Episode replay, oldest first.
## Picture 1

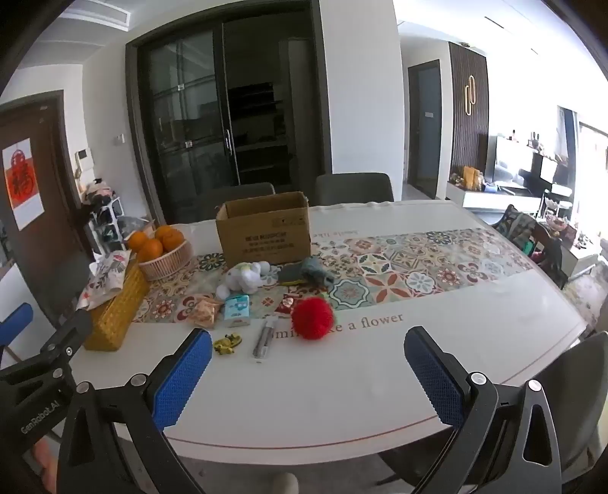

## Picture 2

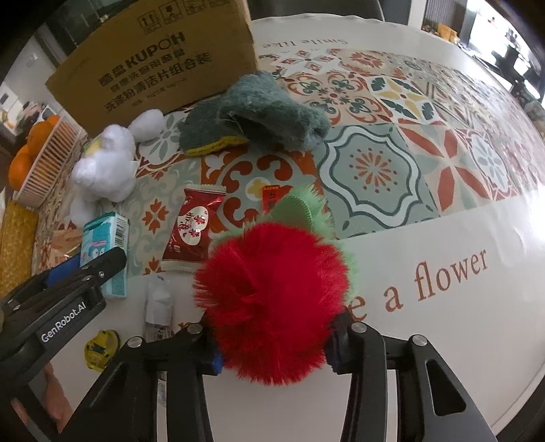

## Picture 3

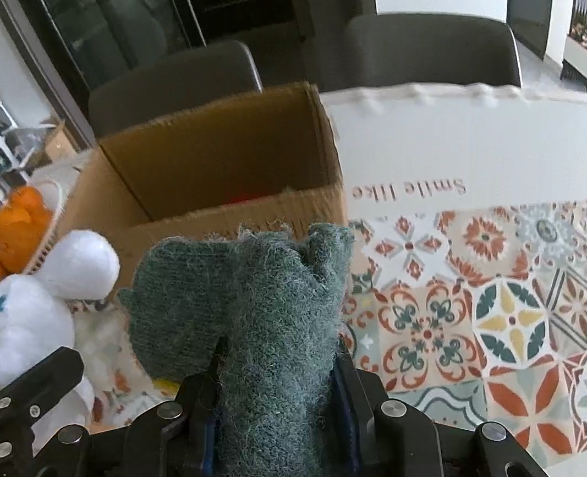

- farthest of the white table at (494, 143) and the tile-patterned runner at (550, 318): the white table
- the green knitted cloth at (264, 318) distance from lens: 8.5 centimetres
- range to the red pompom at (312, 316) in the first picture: 40.5 centimetres
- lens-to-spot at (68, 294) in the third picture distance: 13.4 centimetres
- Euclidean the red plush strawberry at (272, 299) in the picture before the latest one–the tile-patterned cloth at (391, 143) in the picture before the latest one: 16.6 centimetres
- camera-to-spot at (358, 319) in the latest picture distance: 30.6 centimetres
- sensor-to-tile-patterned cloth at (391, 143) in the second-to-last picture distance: 15.2 centimetres
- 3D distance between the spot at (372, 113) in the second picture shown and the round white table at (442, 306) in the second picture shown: 18.1 centimetres
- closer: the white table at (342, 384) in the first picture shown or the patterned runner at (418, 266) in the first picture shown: the white table
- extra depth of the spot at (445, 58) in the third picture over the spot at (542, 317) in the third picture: 27.0 centimetres
